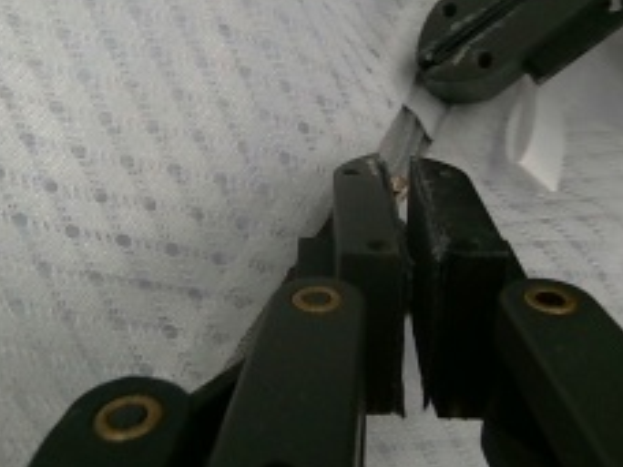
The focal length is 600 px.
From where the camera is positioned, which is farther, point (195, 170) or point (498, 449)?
point (195, 170)

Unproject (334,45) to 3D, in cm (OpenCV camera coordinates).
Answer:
(0.5, -4.0, 12.4)

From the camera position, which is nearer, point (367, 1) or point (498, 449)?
point (498, 449)

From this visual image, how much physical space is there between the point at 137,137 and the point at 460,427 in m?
0.077

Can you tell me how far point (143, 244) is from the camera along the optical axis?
0.098 m

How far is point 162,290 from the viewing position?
9.8 centimetres

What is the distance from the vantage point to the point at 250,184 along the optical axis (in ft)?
0.357

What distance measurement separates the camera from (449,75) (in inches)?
4.55

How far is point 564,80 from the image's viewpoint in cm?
15.8

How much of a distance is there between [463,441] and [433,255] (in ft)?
0.177

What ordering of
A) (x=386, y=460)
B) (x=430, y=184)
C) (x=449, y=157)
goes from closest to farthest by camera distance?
1. (x=430, y=184)
2. (x=386, y=460)
3. (x=449, y=157)

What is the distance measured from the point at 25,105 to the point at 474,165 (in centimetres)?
8.8

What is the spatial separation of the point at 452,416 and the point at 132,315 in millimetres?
51

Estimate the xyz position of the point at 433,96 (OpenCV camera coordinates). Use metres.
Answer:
(0.028, -0.031, 0.132)

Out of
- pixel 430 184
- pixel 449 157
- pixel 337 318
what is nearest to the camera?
pixel 337 318

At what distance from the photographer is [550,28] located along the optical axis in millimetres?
106

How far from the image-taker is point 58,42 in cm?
9.9

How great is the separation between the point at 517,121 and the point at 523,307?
0.072 m

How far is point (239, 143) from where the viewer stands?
11.0 centimetres

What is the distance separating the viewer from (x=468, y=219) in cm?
7.8

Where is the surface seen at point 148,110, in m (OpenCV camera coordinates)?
(-0.028, -0.022, 0.103)

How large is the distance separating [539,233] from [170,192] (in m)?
0.075

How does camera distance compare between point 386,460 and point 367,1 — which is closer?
point 386,460
